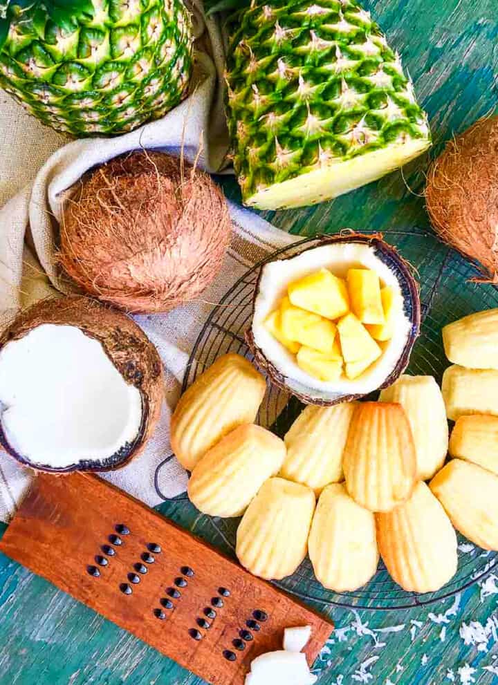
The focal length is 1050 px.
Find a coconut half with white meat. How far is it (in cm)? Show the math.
Position in the image: (339, 267)
Opposite edges: (274, 383), (395, 249)
Apparent size = √((395 − 274)² + (383 − 249)²) = 181 px
Real size ≈ 11.5 cm
Distance from the camera = focal length × real size / apparent size = 1050 × 11.5 / 181 = 66.7 cm
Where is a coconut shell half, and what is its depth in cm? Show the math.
Position in the image: (409, 314)
Opposite edges: (292, 394), (403, 260)
Apparent size = √((403 − 292)² + (394 − 260)²) = 174 px
Real size ≈ 11.0 cm
Distance from the camera = focal length × real size / apparent size = 1050 × 11.0 / 174 = 66.4 cm
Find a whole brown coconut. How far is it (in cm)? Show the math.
Position in the image: (144, 232)
Opposite edges: (59, 250), (228, 216)
Apparent size = √((228 − 59)² + (250 − 216)²) = 172 px
Real size ≈ 11.0 cm
Distance from the camera = focal length × real size / apparent size = 1050 × 11.0 / 172 = 67.2 cm
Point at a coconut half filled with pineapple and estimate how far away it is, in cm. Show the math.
Position in the image: (336, 318)
Opposite edges: (267, 372), (405, 263)
Apparent size = √((405 − 267)² + (372 − 263)²) = 176 px
Real size ≈ 11.2 cm
Distance from the camera = focal length × real size / apparent size = 1050 × 11.2 / 176 = 66.8 cm
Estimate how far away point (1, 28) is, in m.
0.55
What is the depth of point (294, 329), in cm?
66.2
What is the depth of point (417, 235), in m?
0.77
